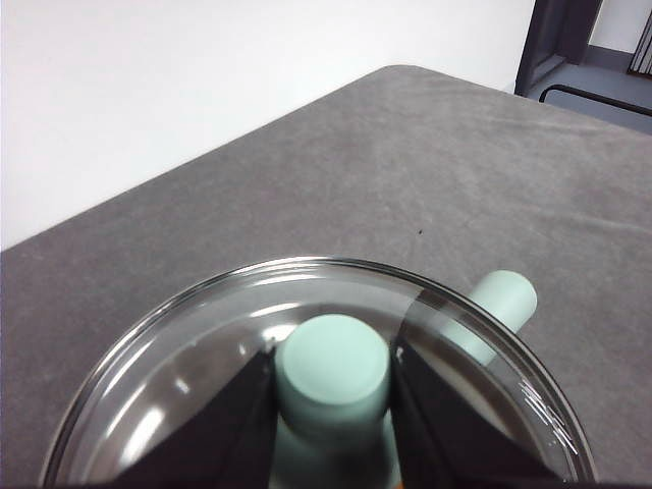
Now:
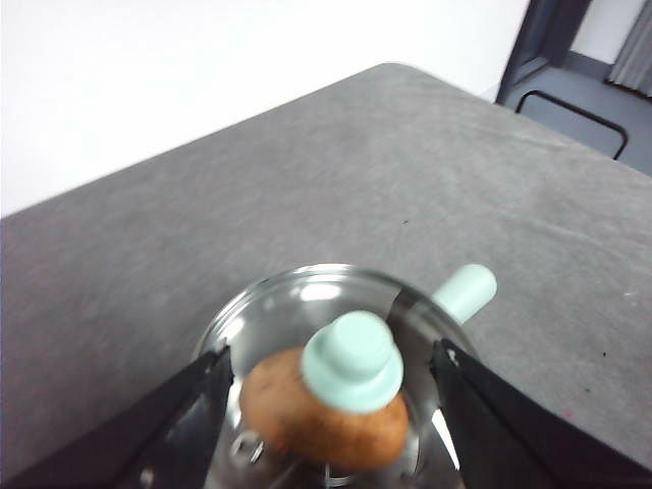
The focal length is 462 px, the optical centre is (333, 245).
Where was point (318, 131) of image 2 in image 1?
[314, 143]
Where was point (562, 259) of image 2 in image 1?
[617, 257]
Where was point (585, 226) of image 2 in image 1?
[638, 216]
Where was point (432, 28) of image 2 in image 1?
[434, 25]
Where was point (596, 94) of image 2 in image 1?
[621, 84]
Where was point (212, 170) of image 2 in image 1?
[196, 197]
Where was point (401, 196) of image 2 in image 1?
[413, 203]
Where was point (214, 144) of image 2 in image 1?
[199, 168]
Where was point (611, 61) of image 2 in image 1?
[632, 50]
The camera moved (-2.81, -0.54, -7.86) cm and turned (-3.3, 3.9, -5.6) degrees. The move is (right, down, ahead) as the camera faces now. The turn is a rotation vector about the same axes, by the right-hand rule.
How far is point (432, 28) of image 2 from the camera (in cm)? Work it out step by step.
Same point in image 1: (434, 25)
Lens distortion: small
With the camera's turn undone = (434, 25) rotated by (3.3, -3.9, 5.6) degrees = (426, 5)
Shift in y = 5 - 28 = -23 px
Pixels from centre = 5 - 245 = -240 px
Depth = (focal length * move down - pixels from centre * move ahead) / shift = (462 * (-0.54) - (-240) * (-7.86)) / (-23) = (-249.48 - 1886.4) / (-23) = -2135.88 / (-23) = 92.9 cm
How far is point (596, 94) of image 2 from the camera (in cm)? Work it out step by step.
Same point in image 1: (621, 84)
Lens distortion: small
With the camera's turn undone = (621, 84) rotated by (3.3, -3.9, 5.6) degrees = (599, 88)
Shift in y = 88 - 94 = -6 px, too small to triangulate
Depth by eye ~ 268.4 cm
